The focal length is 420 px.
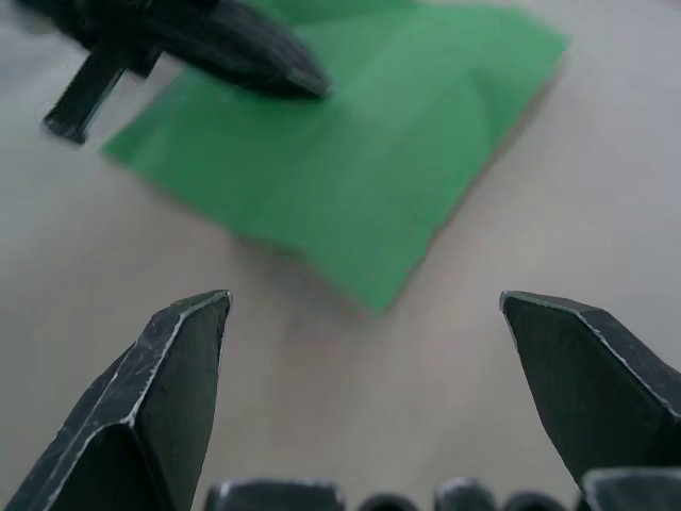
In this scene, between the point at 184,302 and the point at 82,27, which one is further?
the point at 82,27

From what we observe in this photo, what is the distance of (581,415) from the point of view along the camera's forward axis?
73mm

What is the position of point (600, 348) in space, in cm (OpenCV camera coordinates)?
(4.3, 1.6, 6.7)

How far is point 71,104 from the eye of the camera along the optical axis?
0.151 m

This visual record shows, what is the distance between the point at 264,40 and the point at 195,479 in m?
0.152

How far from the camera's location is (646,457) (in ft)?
0.196

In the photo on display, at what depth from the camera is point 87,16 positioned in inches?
5.81

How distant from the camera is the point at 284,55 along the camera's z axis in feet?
0.542

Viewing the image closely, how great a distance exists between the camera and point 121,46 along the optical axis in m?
0.155

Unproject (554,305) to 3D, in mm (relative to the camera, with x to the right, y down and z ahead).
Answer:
(42, 10, 82)

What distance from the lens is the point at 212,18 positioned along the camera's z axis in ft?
0.511

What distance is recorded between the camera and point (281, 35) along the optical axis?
165 mm

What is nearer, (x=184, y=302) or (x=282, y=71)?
(x=184, y=302)

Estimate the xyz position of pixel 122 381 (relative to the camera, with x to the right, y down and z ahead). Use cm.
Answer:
(-3.2, 1.9, 6.1)

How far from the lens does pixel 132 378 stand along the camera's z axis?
6.2cm
